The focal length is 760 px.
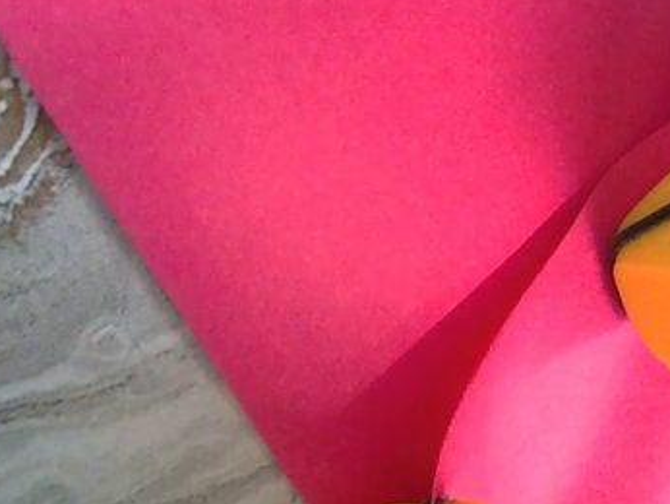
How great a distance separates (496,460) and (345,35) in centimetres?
5.5

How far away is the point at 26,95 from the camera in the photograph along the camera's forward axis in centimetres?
7.3

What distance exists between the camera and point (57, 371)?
7.7 cm

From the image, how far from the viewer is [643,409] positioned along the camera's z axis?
0.104 m

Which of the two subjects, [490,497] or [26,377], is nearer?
[26,377]

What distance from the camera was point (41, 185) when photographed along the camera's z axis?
0.244 ft

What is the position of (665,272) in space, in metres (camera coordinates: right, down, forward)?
(0.038, 0.002, 0.083)

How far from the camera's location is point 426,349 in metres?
0.091

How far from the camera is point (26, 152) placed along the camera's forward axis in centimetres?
7.3

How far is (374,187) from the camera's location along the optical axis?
86 millimetres

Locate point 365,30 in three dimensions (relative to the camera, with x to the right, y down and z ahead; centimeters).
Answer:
(0.3, -2.4, 8.3)

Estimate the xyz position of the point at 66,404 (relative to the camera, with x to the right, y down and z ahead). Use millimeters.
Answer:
(-26, 15, 77)

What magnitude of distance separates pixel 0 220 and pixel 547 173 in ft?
0.201

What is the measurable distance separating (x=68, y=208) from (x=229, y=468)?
0.032m

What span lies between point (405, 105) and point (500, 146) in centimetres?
1.4

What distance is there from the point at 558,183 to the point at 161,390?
54mm

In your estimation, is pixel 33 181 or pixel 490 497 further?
pixel 490 497

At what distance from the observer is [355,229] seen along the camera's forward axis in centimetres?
8.5

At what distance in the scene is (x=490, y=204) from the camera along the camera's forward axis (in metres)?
0.091
